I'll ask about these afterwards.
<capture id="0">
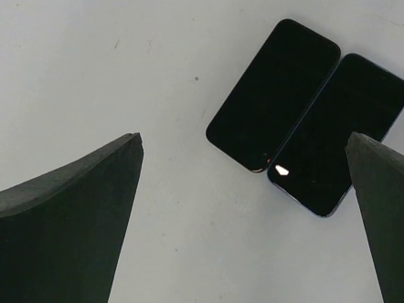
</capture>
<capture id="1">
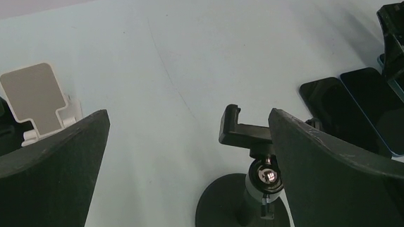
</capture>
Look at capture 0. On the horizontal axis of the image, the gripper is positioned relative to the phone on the left.
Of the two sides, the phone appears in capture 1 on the right.
